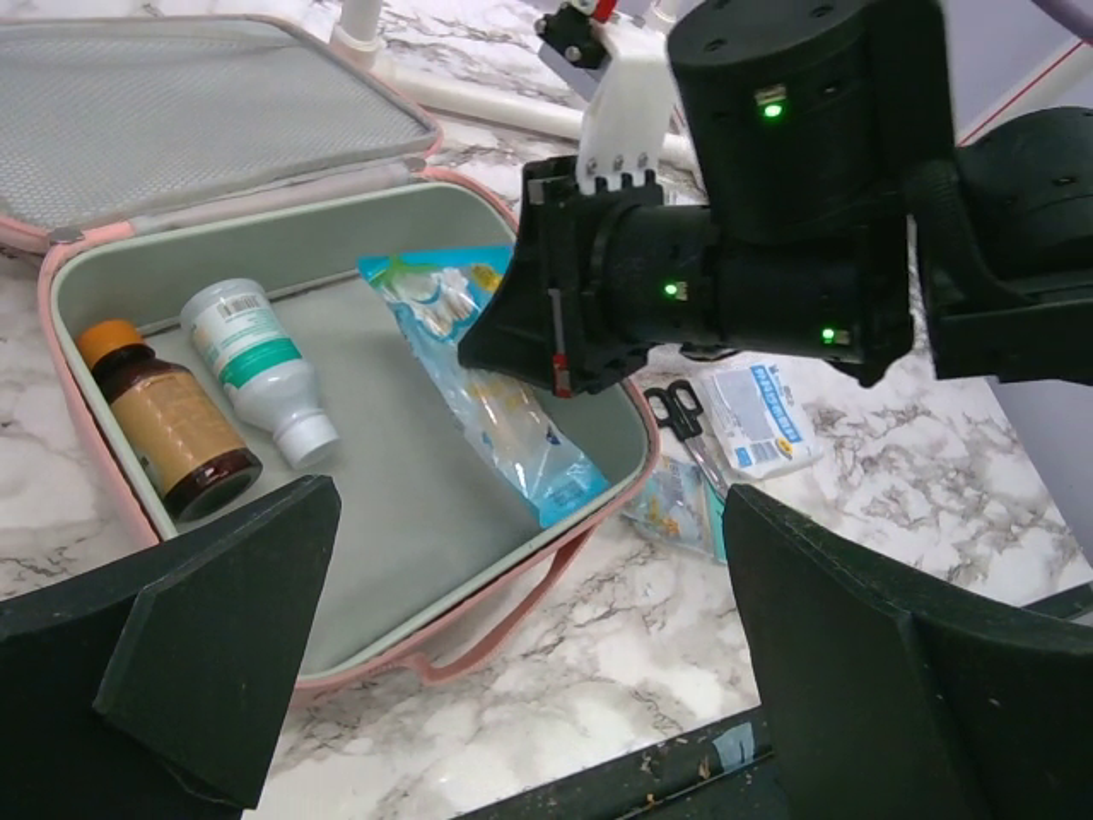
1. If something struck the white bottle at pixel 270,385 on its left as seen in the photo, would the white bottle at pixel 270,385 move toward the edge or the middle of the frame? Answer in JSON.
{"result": "the middle"}
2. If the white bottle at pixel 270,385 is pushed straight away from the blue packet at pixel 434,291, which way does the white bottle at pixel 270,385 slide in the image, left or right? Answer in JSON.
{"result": "left"}
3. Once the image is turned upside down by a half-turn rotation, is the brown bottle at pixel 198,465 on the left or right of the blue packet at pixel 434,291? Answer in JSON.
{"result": "right"}
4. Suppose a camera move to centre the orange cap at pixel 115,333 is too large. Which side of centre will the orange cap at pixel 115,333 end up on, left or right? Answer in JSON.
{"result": "right"}
